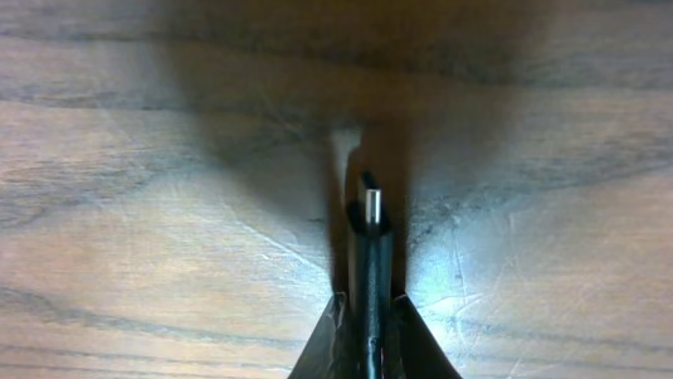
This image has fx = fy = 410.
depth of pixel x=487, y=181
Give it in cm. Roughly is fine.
7 centimeters
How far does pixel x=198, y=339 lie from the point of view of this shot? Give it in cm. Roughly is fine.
11 centimeters
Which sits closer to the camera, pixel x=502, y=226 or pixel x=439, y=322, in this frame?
pixel x=502, y=226
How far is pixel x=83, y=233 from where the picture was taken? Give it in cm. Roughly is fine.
9 centimeters
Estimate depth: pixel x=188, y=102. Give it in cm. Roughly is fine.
6 centimeters
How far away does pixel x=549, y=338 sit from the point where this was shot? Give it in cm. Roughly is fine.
10 centimeters
